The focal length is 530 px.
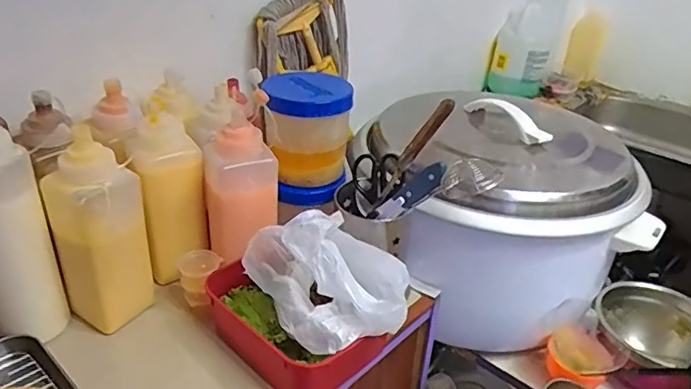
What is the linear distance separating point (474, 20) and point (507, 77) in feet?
0.617

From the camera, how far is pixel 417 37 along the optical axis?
135.3cm

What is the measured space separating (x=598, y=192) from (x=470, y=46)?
91.2 cm

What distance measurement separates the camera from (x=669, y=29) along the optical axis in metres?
1.517

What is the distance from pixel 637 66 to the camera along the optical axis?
159.1 centimetres

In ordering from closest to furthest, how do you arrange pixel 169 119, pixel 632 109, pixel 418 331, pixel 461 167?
pixel 461 167, pixel 169 119, pixel 418 331, pixel 632 109

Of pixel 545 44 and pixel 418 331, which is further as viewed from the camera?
pixel 545 44

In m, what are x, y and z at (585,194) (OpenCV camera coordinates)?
(0.314, -0.001, 0.691)

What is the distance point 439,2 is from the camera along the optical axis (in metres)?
1.340

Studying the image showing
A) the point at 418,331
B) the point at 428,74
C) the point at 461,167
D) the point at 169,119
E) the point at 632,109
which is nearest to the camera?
the point at 461,167

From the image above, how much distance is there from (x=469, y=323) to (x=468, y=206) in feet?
0.639

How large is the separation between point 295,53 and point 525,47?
865 millimetres

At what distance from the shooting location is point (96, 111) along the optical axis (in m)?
0.670

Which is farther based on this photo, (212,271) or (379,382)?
(379,382)

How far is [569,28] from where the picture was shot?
5.252ft

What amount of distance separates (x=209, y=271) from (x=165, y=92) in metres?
0.253

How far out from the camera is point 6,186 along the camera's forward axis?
0.527 meters

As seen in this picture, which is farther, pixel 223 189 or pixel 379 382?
pixel 379 382

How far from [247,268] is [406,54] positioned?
93.2 cm

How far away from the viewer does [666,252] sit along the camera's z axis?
5.154 feet

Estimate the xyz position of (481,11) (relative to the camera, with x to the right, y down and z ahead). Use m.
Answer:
(0.373, -0.503, 1.450)

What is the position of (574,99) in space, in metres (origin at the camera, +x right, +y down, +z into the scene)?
(0.692, -0.286, 1.592)

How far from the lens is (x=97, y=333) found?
2.092ft
